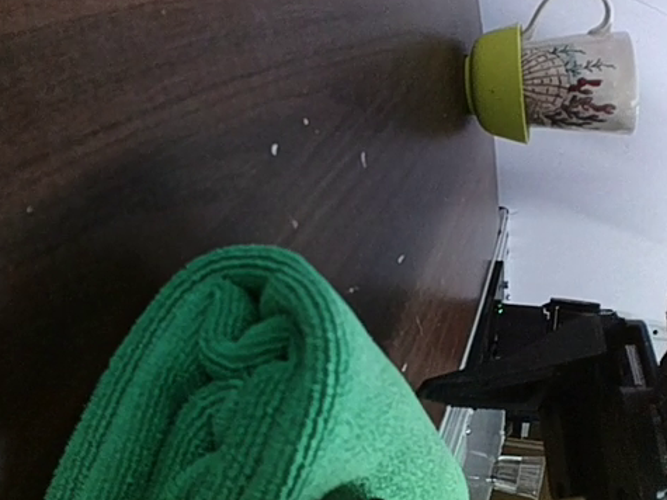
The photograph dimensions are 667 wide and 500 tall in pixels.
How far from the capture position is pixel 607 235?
1.997 ft

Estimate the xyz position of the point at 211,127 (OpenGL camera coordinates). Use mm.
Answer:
(-31, 31, -115)

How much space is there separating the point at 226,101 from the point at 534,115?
326 mm

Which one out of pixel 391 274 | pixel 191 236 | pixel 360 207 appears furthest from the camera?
pixel 391 274

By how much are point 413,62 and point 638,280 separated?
57.2cm

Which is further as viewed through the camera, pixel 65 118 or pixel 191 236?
pixel 191 236

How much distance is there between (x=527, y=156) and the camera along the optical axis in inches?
23.82

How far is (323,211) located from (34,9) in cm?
11.9

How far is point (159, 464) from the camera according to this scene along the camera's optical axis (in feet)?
0.250

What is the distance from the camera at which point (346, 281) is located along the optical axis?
19.0 cm

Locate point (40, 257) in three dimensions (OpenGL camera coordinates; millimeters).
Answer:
(-53, -1, -75)

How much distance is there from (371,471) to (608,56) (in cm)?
37.0

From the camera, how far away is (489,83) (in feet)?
1.183

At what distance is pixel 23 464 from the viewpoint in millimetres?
69

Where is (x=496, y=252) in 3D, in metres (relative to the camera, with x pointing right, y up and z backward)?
(0.211, -0.002, -0.588)

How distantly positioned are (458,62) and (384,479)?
0.359 meters

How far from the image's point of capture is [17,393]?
6.9cm

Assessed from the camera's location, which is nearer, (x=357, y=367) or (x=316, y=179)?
(x=357, y=367)

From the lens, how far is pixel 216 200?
119 mm

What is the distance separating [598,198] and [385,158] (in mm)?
504

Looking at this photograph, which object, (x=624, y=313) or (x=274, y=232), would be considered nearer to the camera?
(x=274, y=232)

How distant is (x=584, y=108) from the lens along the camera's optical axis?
0.338 m

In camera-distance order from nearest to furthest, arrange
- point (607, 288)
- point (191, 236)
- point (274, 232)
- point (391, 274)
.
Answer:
1. point (191, 236)
2. point (274, 232)
3. point (391, 274)
4. point (607, 288)
